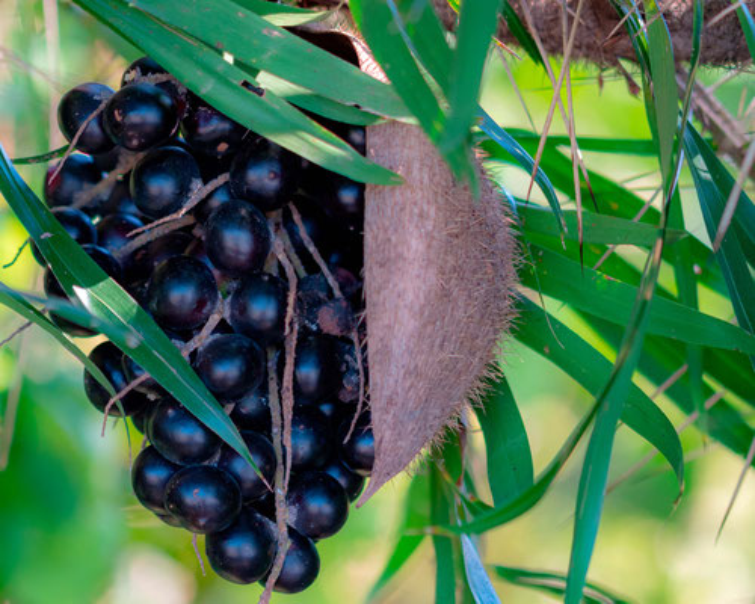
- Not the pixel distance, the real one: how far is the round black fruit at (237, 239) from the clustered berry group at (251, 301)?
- Somewhere around 1.5 centimeters.
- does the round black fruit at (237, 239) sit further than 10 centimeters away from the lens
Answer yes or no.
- yes
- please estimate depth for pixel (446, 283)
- Roughly 28.7 centimeters from the viewpoint.
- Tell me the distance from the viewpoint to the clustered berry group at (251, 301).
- About 29.0 centimeters.
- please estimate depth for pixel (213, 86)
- Close to 28.2 centimeters.
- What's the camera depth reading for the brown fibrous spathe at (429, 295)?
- It's 28.4 centimeters away.
